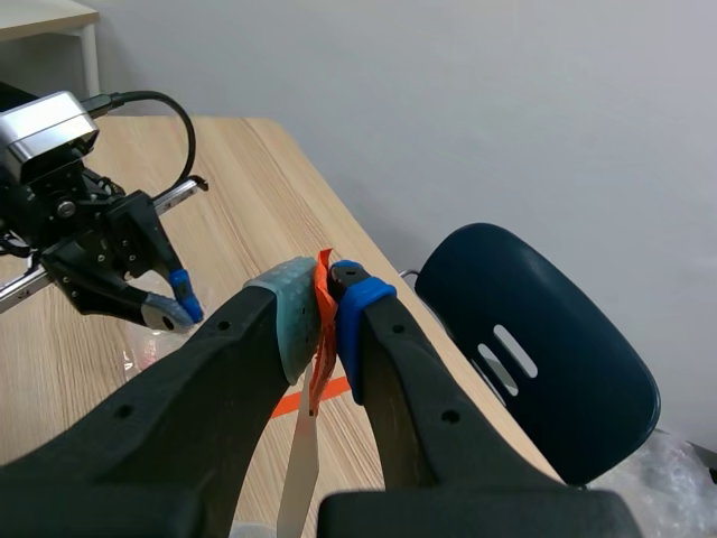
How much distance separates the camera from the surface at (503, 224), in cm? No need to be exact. 121
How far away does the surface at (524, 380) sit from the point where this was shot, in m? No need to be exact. 0.76
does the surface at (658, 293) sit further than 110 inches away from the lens no
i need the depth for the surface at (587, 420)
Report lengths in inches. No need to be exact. 26
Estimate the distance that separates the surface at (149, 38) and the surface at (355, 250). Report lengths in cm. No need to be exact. 92
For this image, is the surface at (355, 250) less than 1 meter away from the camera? yes
